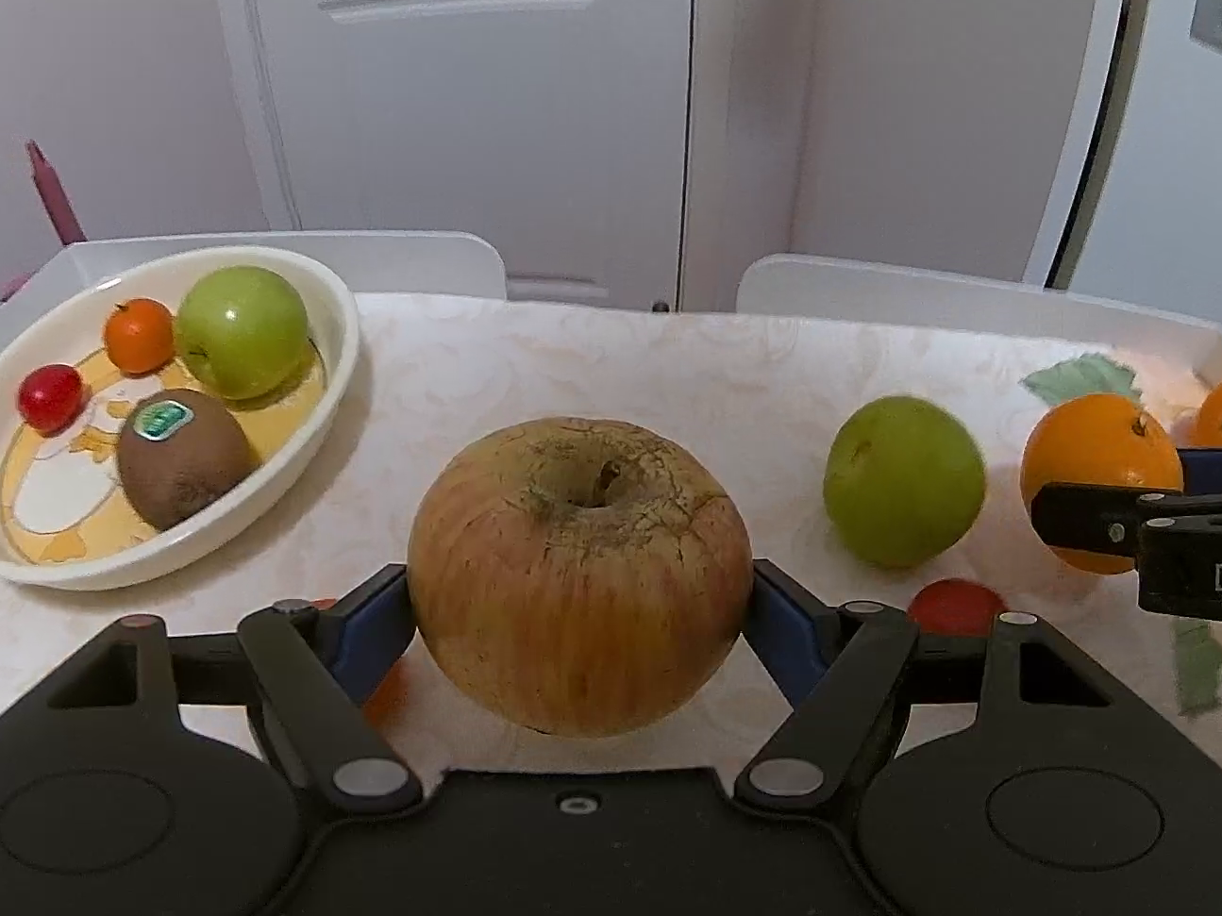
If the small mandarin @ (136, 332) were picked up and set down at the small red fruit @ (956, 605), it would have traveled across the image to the right.
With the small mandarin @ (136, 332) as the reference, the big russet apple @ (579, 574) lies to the right in the picture.
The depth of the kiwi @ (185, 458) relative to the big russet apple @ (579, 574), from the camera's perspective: farther.
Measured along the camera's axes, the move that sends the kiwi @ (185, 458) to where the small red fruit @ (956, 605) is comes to 233 mm right, 40 mm down and 25 mm back.
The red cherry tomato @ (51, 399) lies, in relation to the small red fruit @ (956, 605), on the left side of it in the image.
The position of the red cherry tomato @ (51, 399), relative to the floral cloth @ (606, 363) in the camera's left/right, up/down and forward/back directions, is 243 mm left, 14 mm down and 43 mm back.
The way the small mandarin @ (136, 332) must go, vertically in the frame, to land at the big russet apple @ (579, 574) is down.
